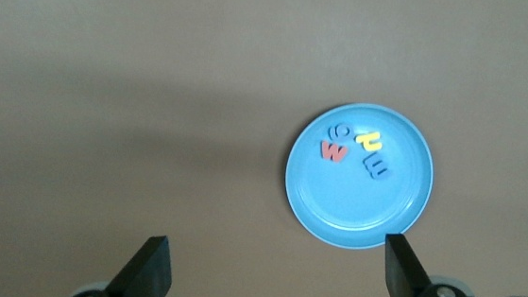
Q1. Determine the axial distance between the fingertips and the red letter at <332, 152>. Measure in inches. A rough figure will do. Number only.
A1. 13

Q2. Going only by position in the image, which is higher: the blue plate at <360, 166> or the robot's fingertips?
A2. the blue plate at <360, 166>

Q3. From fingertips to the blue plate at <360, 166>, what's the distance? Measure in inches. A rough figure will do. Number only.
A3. 14

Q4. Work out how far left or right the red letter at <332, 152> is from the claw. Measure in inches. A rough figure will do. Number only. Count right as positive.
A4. 2

